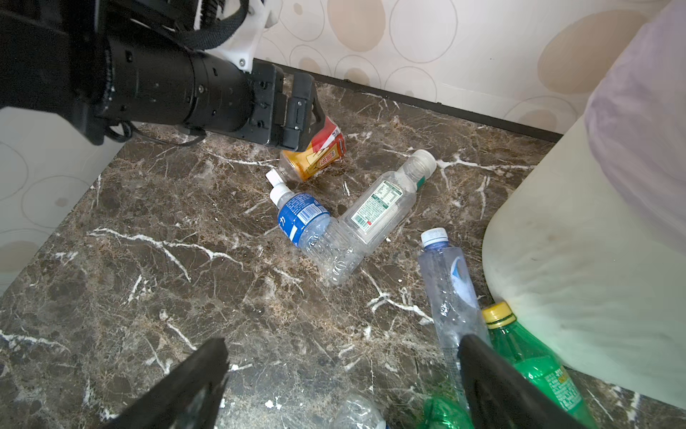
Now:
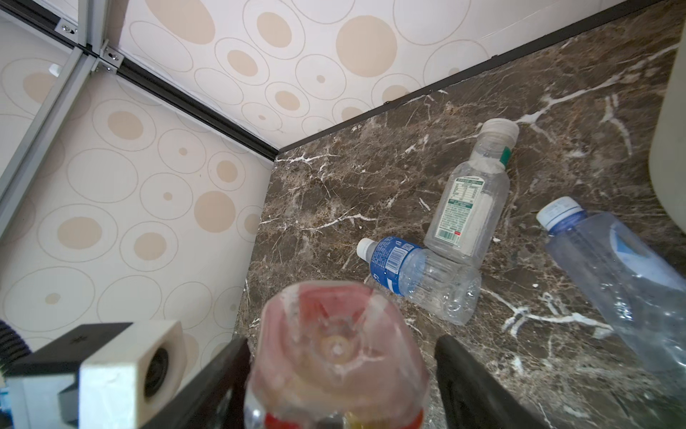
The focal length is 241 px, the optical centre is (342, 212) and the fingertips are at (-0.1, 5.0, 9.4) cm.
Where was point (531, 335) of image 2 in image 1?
[384, 313]
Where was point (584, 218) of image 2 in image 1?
[446, 247]
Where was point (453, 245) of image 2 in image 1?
[362, 230]
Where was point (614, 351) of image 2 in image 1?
[426, 333]
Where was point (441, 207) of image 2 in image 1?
[364, 197]
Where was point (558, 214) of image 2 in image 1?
[434, 238]
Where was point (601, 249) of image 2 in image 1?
[446, 269]
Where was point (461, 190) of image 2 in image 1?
[384, 191]
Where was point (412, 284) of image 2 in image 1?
[314, 237]
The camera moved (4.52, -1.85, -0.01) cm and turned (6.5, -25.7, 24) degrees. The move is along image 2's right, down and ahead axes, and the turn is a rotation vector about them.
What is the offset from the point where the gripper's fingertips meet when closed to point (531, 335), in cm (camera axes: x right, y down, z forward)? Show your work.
Match in image 1: (384, 313)
Lens distortion: small, but non-square pixels can throw off triangulation
Estimated depth ≈ 24.1 cm
Right of the camera ≈ 19.0 cm
Down from the camera ≈ 11.5 cm
Offset = (right, down, depth) − fingertips = (19.0, 11.5, 24.1) − (-0.1, 5.0, 9.4) = (19.1, 6.5, 14.7) cm
Between the fingers? no
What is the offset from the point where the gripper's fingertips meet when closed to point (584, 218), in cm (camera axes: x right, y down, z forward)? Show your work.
Match in image 1: (446, 247)
Lens distortion: small
With the camera's turn undone = (446, 247) rotated by (-6.5, 25.7, -24) degrees = (636, 201)
Parallax in x = 636 − 584 = 52 px
Pixels from centre = 636 − 342 = 294 px
Depth = (focal length × move right − pixels from centre × move ahead) / parallax = (241 × 4.52 − 294 × (-0.01)) / 52 = (1089.32 − (-2.94)) / 52 = 1092.26 / 52 = 21.0 cm
Right of the camera = (x − centre x) × depth / focal length = (584 − 342) × 21.0 / 241 = 21.1 cm
Down from the camera = (y − centre y) × depth / focal length = (218 − 212) × 21.0 / 241 = 0.5 cm
Offset = (right, down, depth) − fingertips = (21.1, 0.5, 21.0) − (-0.1, 5.0, 9.4) = (21.2, -4.5, 11.6) cm
Between the fingers? no
